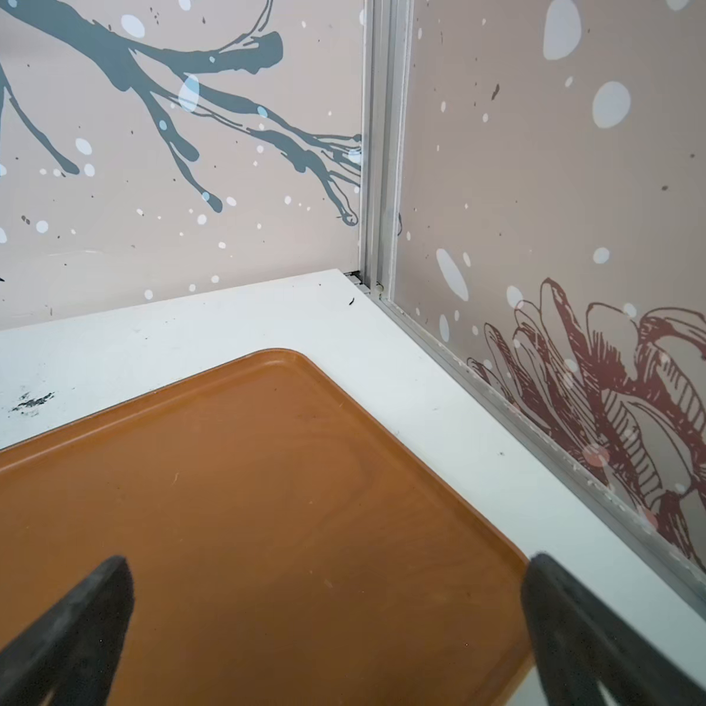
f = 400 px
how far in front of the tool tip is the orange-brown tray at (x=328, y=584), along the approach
68 millimeters in the pointing direction.
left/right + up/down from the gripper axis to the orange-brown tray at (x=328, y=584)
It's 1 millimeter to the right and 104 millimeters down in the gripper's frame.
